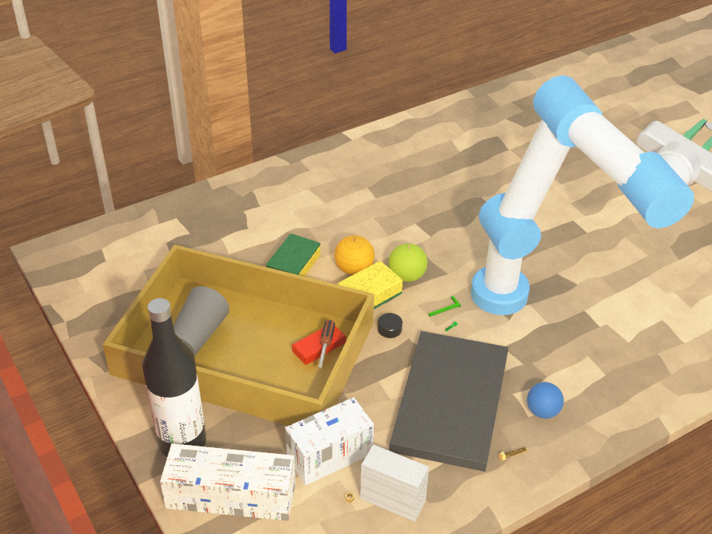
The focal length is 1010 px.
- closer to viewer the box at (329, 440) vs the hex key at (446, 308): box
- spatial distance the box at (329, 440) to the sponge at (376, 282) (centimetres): 39
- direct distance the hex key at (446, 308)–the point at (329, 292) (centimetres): 22
